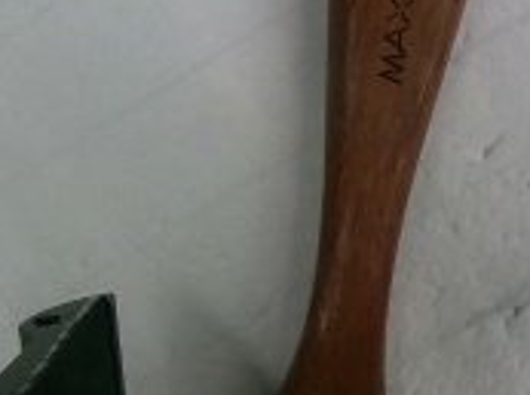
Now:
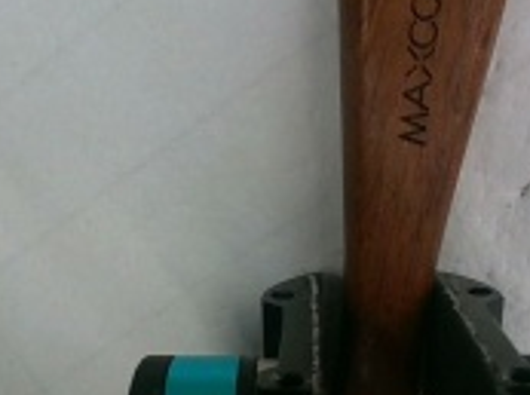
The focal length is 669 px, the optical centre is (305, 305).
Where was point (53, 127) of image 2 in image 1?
[57, 61]
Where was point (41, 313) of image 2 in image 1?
[27, 242]
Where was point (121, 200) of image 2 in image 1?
[114, 135]
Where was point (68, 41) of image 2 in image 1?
out of view
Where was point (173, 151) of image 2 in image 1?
[168, 91]
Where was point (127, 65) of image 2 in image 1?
[131, 9]
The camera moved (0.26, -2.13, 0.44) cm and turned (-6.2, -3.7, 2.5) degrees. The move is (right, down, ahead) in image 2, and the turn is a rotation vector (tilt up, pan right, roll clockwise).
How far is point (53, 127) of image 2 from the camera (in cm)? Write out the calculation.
Same point in image 1: (57, 61)
Lens distortion: small
With the camera's turn undone = (57, 61) rotated by (6.2, 3.7, -2.5) degrees = (83, -7)
Disparity in y = -7 - 127 = -134 px
Pixels from centre = -7 - 305 = -312 px
Depth = (focal length * move down - pixels from centre * move ahead) / disparity = (669 * (-2.13) - (-312) * 0.44) / (-134) = (-1424.97 - (-137.28)) / (-134) = -1287.69 / (-134) = 9.6 cm
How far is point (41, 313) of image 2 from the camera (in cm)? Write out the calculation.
Same point in image 1: (27, 242)
Lens distortion: small
With the camera's turn undone = (27, 242) rotated by (6.2, 3.7, -2.5) degrees = (69, 182)
Disparity in y = 182 - 313 = -131 px
Pixels from centre = 182 - 305 = -123 px
Depth = (focal length * move down - pixels from centre * move ahead) / disparity = (669 * (-2.13) - (-123) * 0.44) / (-131) = (-1424.97 - (-54.12)) / (-131) = -1370.85 / (-131) = 10.5 cm
